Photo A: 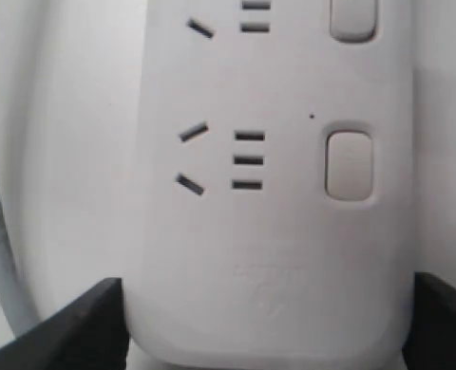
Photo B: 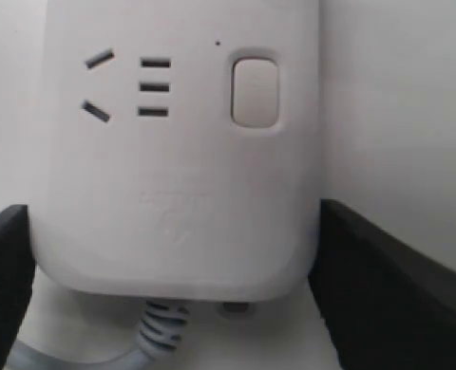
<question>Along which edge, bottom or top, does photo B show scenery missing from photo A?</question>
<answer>Bottom.</answer>
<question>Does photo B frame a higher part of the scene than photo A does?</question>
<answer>No.</answer>
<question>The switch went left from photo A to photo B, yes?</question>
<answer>Yes.</answer>
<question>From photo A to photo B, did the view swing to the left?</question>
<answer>No.</answer>
